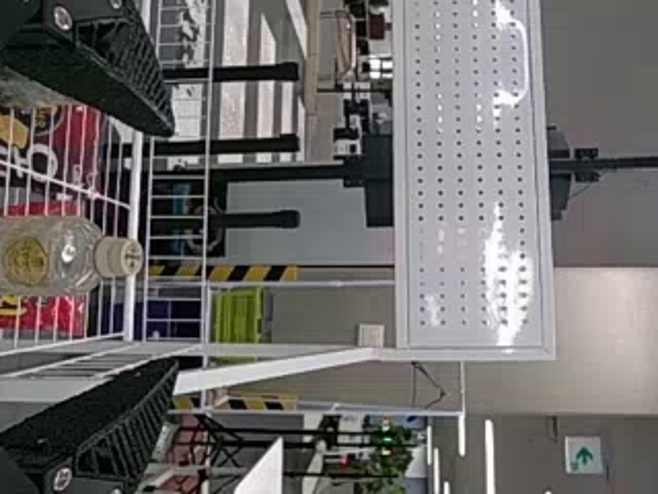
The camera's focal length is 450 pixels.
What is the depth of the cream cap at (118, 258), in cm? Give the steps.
Actual span ≈ 3.0 cm
Edges: (118, 237), (118, 276)
Span in the image = 276 - 237 = 39 px
Distance from the camera = focal length * actual span / span in the image = 450 * 3.0 / 39 = 34.6 cm
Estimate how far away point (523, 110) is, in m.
0.578
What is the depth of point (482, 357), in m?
0.537
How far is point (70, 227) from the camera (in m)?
0.329
